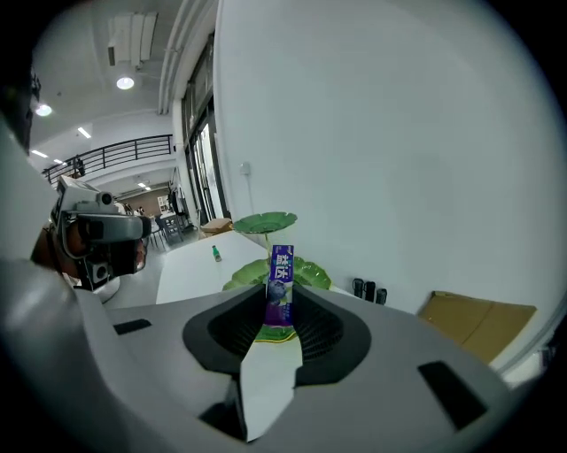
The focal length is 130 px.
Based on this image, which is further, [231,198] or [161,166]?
[161,166]

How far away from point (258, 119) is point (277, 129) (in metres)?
0.19

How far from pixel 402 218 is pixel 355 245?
0.21 metres

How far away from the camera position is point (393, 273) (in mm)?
415

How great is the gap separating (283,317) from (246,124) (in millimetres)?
1010

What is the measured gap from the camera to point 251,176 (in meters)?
0.89

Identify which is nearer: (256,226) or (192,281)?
(256,226)

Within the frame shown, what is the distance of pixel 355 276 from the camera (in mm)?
543

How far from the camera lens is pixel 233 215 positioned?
1.25 m

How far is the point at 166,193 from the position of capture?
14.315ft

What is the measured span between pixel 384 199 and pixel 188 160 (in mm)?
5076

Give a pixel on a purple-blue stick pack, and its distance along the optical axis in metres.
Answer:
(282,274), 0.112 metres

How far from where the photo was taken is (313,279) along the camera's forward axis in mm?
255

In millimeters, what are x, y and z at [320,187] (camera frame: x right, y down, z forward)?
(172, -147, 552)

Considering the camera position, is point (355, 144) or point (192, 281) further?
point (192, 281)

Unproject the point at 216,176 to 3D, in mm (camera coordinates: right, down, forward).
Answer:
(-1036, -728, 2001)

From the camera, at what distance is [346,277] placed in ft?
1.90

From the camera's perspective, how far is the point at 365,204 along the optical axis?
17.34 inches
